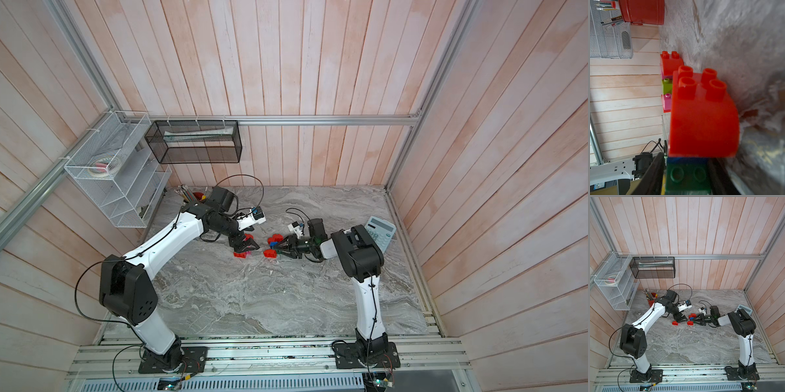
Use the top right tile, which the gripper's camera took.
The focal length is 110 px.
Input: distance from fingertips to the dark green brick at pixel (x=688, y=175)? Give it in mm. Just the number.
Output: 24
